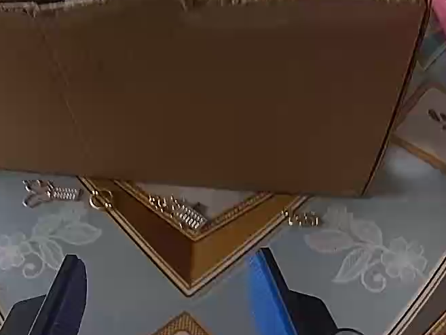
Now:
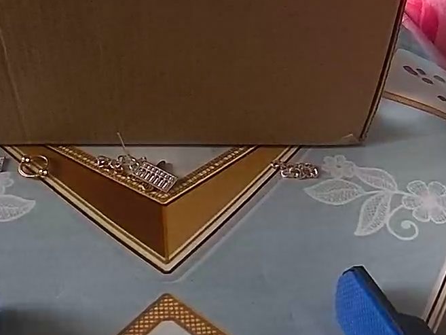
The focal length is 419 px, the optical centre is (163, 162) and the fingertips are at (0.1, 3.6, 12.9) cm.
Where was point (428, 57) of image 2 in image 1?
out of view
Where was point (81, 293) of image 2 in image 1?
[128, 306]
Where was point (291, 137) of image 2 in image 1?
[303, 188]
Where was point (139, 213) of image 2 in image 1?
[175, 246]
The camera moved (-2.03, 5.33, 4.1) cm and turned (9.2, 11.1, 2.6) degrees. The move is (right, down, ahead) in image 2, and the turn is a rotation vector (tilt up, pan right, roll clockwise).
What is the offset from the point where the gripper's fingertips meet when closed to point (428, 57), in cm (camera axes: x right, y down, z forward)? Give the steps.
In image 1: out of view, so can't triangulate
Depth ≈ 21.7 cm
Right of the camera ≈ 16.5 cm
Down from the camera ≈ -6.5 cm
Offset = (right, down, depth) - fingertips = (16.5, -6.5, 21.7) - (0.1, 3.6, 12.9) = (16.4, -10.1, 8.8) cm
Between the fingers? no
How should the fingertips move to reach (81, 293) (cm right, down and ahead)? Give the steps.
In image 1: (128, 306)
Lens distortion: small
Corrected for the turn = (128, 306) rotated by (-9.2, -11.1, -2.6) degrees = (47, 397)
Shift in y = 397 - 293 = 104 px
Pixels from centre = 397 - 162 = 235 px
Depth = (focal length * move down - pixels from centre * move ahead) / shift = (419 * 5.33 - 235 * 4.1) / 104 = (2233.27 - 963.5) / 104 = 1269.77 / 104 = 12.2 cm
Right of the camera ≈ -2.5 cm
Down from the camera ≈ 4.0 cm
Offset = (right, down, depth) - fingertips = (-2.5, 4.0, 12.2) - (0.1, 3.6, 12.9) = (-2.6, 0.4, -0.7) cm
Between the fingers? maybe
